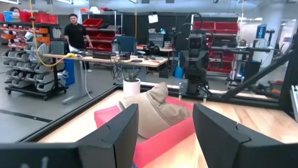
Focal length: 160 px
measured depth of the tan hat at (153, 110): 41.6 centimetres
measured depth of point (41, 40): 269.8 centimetres
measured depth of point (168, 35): 457.0 centimetres
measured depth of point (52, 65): 281.5 centimetres
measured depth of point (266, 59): 350.2 centimetres
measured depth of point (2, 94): 310.7 centimetres
